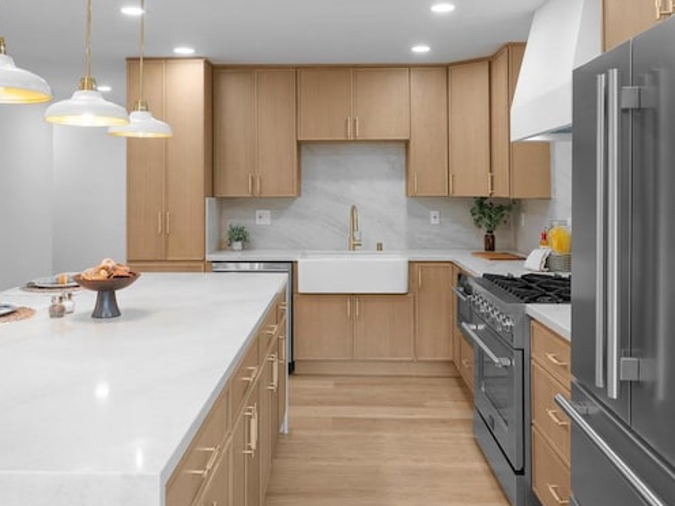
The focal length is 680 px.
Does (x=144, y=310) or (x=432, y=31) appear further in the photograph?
(x=432, y=31)

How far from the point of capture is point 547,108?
10.1 feet

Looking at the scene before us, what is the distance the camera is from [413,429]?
12.6 feet

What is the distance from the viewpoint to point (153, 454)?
1.06m

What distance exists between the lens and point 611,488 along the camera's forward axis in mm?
1614

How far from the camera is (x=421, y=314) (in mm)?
4996

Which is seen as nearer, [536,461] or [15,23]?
[536,461]

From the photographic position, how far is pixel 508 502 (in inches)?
114

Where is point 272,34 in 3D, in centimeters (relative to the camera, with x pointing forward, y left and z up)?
(435, 41, 140)

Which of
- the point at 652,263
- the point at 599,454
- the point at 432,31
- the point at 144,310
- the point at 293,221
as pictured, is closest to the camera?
the point at 652,263

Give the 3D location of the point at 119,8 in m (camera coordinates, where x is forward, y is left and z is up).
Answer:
(3.80, 1.23, 1.37)

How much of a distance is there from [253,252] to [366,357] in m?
1.21

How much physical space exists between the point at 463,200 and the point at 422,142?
68cm

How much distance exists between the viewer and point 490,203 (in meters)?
5.47

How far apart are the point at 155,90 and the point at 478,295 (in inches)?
113

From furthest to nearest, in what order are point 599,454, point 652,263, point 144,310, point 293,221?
1. point 293,221
2. point 144,310
3. point 599,454
4. point 652,263

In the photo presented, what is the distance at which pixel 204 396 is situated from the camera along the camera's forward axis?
1.39 metres

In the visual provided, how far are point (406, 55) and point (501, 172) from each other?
3.55 ft

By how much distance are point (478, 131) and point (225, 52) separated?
1.91 m

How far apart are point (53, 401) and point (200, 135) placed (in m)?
3.78

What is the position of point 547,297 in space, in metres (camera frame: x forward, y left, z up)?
(2.81, -0.86, -0.18)

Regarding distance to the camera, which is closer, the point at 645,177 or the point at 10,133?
the point at 645,177

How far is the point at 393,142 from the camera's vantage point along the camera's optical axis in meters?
5.49
